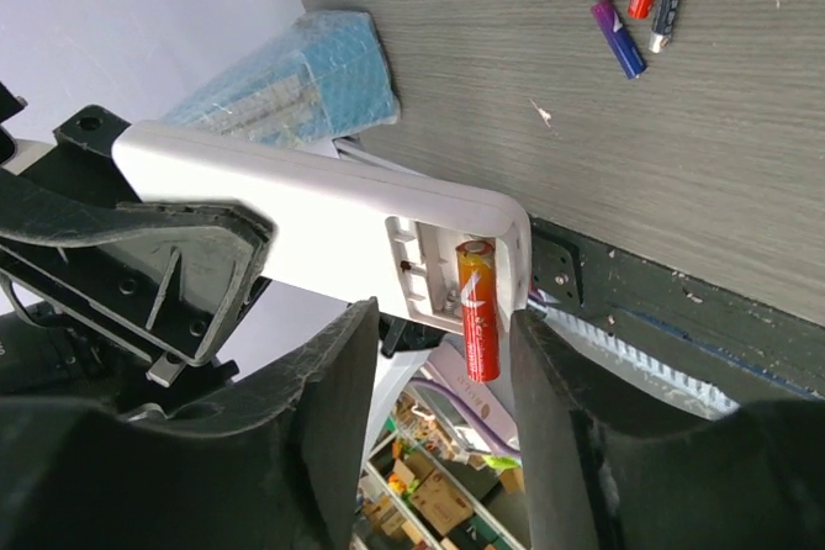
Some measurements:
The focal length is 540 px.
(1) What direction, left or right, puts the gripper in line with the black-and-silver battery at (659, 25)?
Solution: Right.
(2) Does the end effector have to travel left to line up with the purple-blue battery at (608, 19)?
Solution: No.
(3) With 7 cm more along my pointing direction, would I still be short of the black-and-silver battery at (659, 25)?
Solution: Yes.
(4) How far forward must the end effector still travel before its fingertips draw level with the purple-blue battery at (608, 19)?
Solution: 19.0 cm.
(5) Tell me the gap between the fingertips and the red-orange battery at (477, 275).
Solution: 1.7 cm.
